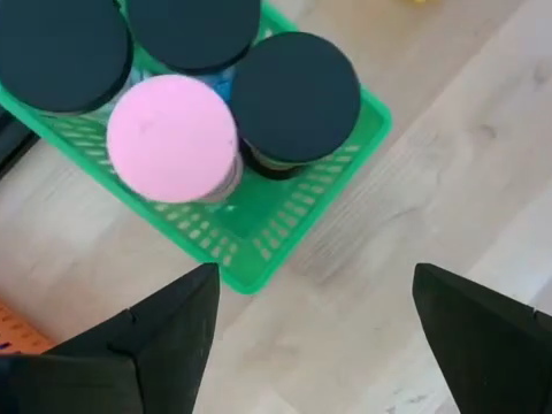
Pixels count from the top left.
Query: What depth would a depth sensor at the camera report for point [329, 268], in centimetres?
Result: 23.5
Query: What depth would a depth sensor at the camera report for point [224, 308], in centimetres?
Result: 23.2
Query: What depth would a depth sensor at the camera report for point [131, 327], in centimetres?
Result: 6.8
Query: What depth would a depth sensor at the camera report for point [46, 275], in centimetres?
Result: 22.6
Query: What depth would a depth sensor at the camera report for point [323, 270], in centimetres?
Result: 23.5
